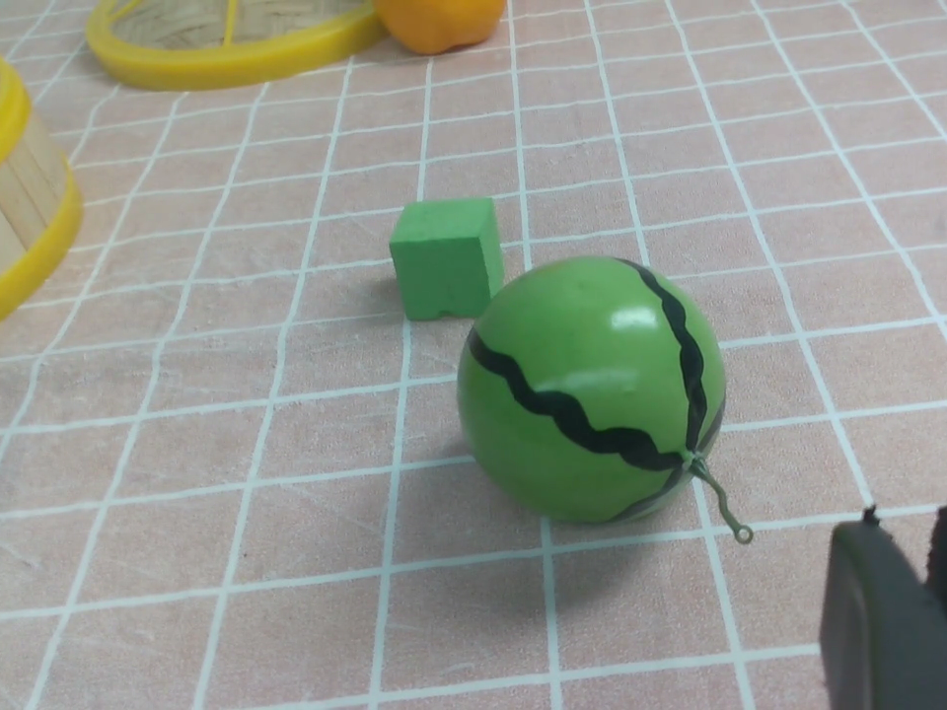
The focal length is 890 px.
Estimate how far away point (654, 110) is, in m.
0.455
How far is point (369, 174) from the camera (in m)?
0.439
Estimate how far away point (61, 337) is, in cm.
36.9
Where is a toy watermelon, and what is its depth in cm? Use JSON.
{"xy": [593, 390], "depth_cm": 22.6}
